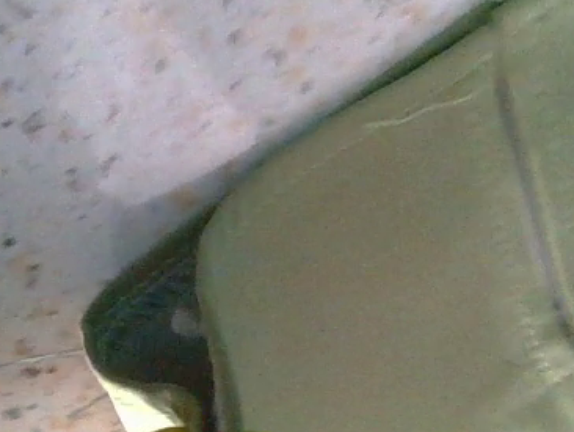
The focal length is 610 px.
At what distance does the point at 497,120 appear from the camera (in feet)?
0.45

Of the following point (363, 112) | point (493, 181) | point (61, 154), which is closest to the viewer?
point (61, 154)

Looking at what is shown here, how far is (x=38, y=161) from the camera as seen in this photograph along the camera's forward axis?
3.64 inches

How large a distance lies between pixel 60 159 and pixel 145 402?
0.146 ft

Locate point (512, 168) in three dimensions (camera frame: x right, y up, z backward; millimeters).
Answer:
(49, 10, -143)

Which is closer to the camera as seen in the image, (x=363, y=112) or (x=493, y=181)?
(x=363, y=112)

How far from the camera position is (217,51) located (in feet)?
0.34

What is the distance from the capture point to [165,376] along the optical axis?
0.11m

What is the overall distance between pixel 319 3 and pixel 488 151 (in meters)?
0.05

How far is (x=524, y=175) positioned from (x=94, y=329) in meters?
0.10

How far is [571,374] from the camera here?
0.563 feet

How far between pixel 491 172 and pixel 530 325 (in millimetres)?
45

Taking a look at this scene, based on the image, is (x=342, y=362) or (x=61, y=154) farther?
(x=342, y=362)

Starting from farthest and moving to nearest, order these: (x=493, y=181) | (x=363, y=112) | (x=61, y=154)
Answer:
(x=493, y=181) → (x=363, y=112) → (x=61, y=154)

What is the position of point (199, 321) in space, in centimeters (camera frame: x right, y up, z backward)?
(-1.6, -1.9, -11.1)

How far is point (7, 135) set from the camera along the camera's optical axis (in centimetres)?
8.9

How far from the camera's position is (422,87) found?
125 mm

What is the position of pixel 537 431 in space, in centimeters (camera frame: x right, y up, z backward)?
(6.6, -5.8, -17.1)

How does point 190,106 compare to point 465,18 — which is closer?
point 190,106

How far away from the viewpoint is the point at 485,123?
13.6cm

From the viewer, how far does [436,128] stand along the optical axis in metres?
0.13

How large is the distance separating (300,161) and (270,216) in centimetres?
1.2

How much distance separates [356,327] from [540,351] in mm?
59
